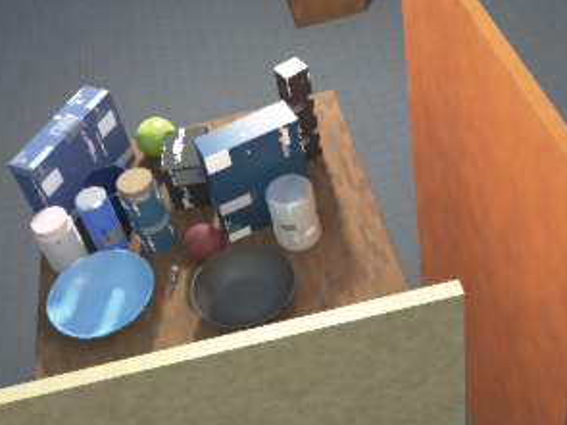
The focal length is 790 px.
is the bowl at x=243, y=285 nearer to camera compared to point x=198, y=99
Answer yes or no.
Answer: yes
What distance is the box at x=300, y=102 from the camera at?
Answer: 4.4 feet
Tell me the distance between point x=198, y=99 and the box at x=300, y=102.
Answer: 5.2 feet
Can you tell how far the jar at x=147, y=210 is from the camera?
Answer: 4.1 feet
